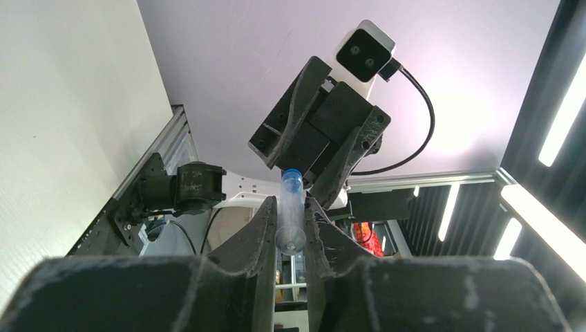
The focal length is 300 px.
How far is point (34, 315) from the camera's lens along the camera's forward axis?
0.098ft

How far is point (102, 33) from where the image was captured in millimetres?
475

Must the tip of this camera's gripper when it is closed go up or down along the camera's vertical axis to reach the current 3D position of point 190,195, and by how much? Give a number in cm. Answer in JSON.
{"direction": "down", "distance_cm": 2.9}

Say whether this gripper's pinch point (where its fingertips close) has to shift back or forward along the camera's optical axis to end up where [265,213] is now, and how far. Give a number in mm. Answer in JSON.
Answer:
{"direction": "back", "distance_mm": 33}

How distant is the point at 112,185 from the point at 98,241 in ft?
0.30

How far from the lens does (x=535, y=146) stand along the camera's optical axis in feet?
7.35

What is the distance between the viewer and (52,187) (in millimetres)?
357

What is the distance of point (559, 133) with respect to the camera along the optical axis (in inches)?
75.97

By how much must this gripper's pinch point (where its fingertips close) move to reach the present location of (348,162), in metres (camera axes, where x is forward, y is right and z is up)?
(0.085, 0.044, 0.021)

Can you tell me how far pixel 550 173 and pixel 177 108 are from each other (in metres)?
2.58

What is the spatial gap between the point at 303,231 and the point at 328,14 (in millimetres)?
663

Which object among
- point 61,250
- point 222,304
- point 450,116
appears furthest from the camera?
point 450,116

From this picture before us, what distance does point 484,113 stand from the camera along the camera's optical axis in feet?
2.71

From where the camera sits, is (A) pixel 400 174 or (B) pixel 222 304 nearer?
(B) pixel 222 304

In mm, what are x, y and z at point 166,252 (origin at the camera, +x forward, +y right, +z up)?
(632, -275, -181)

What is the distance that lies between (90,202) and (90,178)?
3.4 cm

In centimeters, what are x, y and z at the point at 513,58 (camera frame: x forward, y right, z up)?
(74.0, 55.2, 27.4)

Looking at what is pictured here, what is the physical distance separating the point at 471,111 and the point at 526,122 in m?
1.85

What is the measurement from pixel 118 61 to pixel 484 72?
2.748 ft

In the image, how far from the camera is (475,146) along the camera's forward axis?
88.6 cm

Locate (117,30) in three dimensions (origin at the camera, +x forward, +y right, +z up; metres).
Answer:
(0.516, -0.312, 0.241)

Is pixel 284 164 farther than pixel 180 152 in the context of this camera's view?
No

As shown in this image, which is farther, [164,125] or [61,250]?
[164,125]

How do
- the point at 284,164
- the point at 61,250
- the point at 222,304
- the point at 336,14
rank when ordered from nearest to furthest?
the point at 222,304 < the point at 284,164 < the point at 61,250 < the point at 336,14

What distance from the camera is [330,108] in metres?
0.28

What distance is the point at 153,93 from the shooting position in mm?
638

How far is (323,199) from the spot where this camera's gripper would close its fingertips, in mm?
71
